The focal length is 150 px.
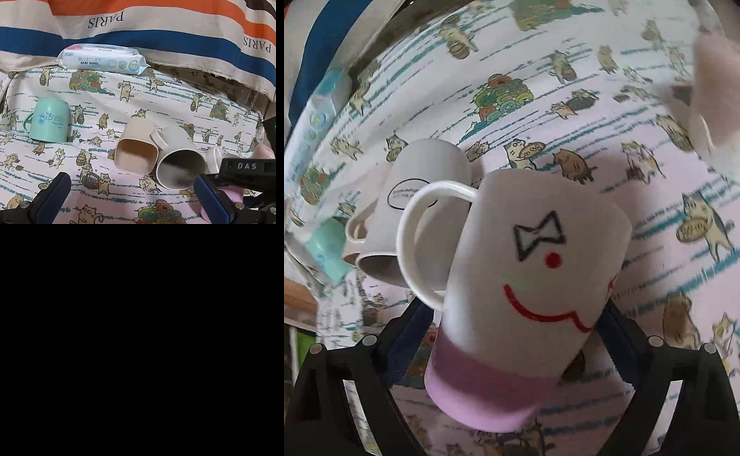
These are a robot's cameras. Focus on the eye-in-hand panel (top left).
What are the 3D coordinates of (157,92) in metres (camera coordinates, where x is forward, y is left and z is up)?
(0.357, -0.049, 0.050)

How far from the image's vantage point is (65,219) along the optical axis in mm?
123

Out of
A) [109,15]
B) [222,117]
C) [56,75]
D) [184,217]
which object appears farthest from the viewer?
[222,117]

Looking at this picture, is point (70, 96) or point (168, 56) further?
point (168, 56)

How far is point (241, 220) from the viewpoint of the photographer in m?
0.044

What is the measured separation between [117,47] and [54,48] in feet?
0.567

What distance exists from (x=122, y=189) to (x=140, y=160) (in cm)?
7.5

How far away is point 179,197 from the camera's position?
20.0cm

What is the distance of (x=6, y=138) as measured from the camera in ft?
0.749

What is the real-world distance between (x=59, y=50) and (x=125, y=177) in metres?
0.365

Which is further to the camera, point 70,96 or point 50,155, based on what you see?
point 70,96

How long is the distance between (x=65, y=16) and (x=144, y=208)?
467mm

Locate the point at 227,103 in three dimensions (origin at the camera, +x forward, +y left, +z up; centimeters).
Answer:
(41.4, -29.3, 3.5)

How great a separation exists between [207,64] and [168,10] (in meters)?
0.188

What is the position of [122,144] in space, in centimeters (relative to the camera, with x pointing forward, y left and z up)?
(26.2, 2.8, -6.0)

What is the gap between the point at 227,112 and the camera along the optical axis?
1.382 ft

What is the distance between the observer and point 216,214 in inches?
2.40

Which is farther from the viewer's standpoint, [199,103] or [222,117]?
[222,117]

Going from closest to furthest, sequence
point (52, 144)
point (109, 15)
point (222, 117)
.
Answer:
point (52, 144) < point (109, 15) < point (222, 117)

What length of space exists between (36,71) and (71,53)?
9.9 cm

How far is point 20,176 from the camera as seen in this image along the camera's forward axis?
0.523 feet

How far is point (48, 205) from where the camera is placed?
0.197 feet

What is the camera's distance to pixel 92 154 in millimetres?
241
